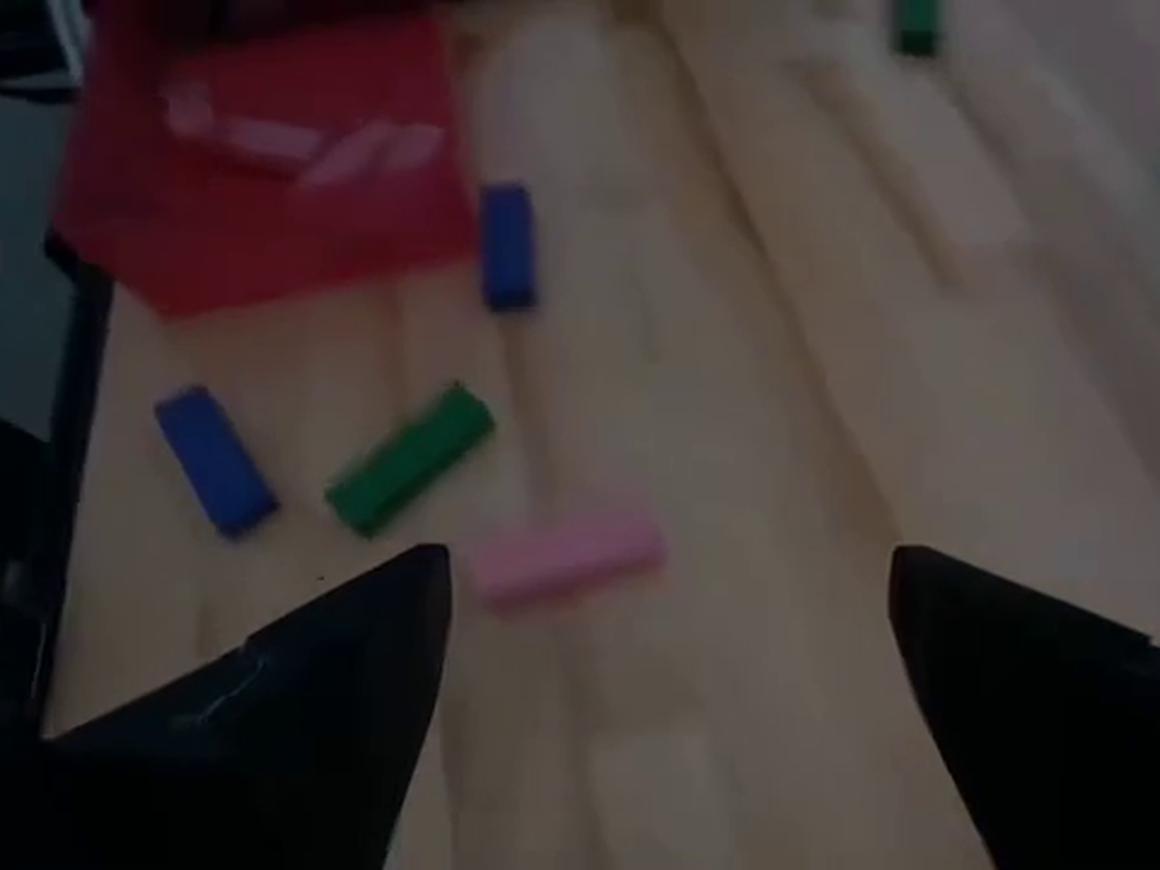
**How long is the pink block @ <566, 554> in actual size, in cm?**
~7.4 cm

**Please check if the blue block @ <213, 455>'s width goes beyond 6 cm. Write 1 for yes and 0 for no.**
0

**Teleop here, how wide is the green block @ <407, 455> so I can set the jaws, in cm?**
~2.7 cm

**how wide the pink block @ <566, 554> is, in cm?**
~3.0 cm

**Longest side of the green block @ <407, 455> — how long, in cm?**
~7.5 cm

